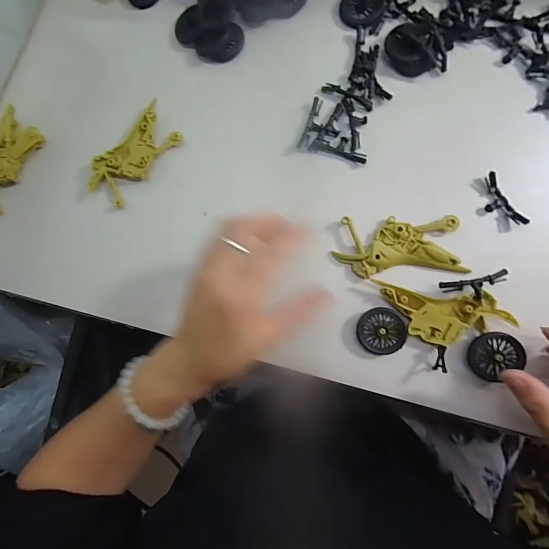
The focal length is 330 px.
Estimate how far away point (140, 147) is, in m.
0.314
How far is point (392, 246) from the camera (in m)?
0.275
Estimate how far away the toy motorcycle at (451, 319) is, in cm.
26.6
